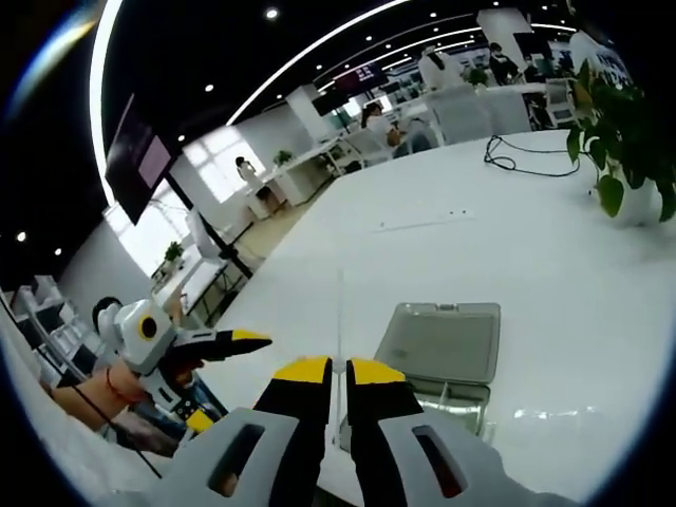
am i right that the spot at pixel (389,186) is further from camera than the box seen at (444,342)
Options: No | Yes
Yes
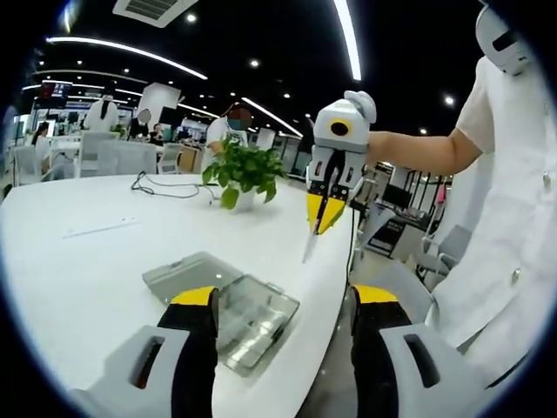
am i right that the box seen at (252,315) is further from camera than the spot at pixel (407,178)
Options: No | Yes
No
